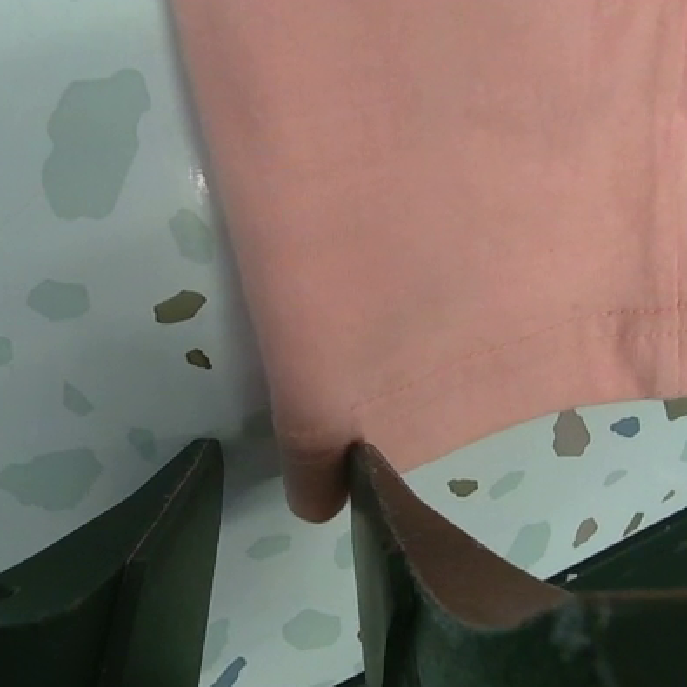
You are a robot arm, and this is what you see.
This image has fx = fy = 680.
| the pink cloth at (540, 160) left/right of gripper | right |
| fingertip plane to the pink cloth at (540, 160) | 4 cm |
